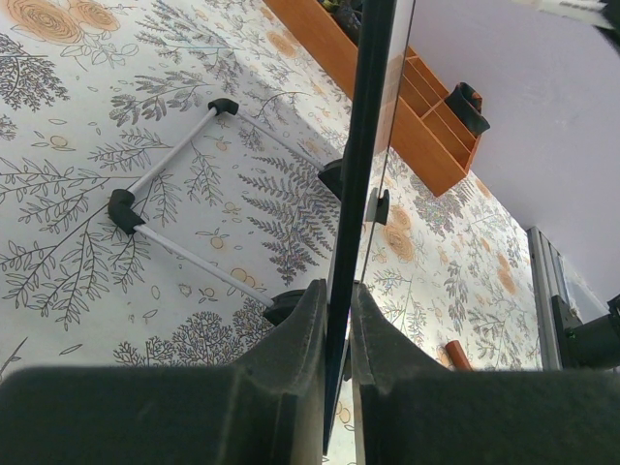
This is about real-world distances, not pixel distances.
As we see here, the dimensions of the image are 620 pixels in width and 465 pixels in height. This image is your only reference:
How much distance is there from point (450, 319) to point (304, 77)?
0.317m

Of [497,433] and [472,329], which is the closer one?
[497,433]

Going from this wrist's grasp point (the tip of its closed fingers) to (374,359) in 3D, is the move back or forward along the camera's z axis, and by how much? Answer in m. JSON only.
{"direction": "back", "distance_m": 0.071}

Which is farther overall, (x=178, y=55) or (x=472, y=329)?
(x=472, y=329)

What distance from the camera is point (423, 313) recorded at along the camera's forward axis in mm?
368

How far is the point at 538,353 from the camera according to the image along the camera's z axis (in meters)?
0.477

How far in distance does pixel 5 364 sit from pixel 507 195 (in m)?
0.798

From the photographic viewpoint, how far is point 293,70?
0.483m

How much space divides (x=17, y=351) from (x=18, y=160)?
0.100 meters

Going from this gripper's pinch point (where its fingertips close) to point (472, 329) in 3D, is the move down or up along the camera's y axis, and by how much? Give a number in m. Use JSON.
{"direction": "down", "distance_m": 0.078}

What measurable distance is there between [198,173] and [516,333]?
1.304 feet

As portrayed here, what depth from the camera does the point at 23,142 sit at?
22.8cm

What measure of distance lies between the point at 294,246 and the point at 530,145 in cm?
60.6

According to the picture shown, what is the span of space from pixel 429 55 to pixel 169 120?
572mm

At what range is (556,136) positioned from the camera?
701 millimetres

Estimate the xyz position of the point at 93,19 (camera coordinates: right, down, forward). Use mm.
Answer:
(-157, -155, 317)

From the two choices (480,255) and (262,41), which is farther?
(480,255)

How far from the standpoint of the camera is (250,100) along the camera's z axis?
1.278 ft

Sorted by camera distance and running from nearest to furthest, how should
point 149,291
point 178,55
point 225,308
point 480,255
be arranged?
point 149,291, point 225,308, point 178,55, point 480,255

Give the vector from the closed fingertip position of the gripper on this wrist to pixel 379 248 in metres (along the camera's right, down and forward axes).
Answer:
(0.054, -0.005, 0.235)

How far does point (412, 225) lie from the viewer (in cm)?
45.3

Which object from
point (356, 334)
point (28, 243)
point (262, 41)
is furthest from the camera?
point (262, 41)

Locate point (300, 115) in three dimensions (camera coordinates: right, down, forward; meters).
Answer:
(-0.008, -0.120, 0.432)

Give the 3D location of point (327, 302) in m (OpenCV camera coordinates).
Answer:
(0.005, 0.020, 0.120)

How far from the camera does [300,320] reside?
0.104 metres

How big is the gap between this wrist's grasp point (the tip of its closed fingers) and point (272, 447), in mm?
107

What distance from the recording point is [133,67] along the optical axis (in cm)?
31.4
